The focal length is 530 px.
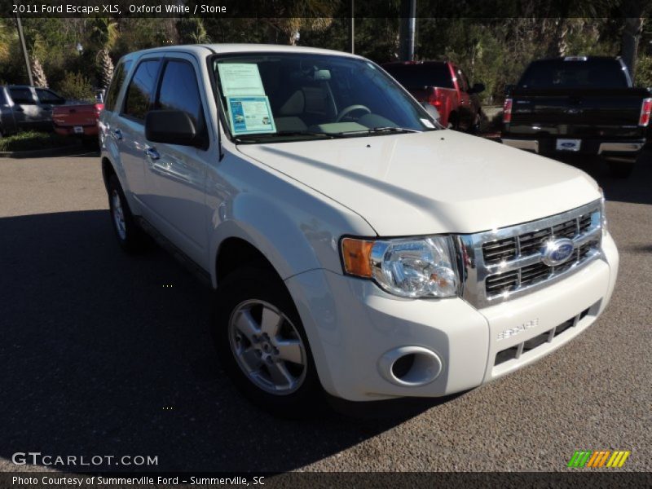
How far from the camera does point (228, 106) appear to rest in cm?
298

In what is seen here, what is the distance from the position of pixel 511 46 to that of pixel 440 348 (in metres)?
28.8

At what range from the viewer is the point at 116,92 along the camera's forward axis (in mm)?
4859

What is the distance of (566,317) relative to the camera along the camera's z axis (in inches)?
91.0

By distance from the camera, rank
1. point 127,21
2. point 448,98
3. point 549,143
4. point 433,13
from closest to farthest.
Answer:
point 549,143 → point 448,98 → point 433,13 → point 127,21

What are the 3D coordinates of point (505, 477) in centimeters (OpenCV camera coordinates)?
(77, 100, 224)

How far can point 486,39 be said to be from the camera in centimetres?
2588

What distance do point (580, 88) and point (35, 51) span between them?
93.3 ft

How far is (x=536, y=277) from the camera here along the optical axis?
2242 mm

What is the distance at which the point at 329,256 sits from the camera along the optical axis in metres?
2.02

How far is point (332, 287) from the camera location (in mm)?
1998

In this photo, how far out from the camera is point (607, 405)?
2.71m

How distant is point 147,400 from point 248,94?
1.80 meters

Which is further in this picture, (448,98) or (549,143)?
(448,98)

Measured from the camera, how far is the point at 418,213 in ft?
6.75

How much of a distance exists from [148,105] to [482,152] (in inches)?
96.7

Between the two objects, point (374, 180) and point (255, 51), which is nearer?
point (374, 180)

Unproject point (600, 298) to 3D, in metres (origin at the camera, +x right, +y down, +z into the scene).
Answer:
(1.32, 0.26, 2.53)

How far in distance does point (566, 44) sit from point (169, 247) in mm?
20265

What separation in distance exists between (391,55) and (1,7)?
2531 centimetres

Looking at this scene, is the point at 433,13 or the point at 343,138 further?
the point at 433,13

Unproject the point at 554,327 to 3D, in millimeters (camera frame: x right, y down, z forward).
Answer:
(990, 358, 2273)

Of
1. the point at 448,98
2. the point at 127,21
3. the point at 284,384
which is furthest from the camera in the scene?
the point at 127,21
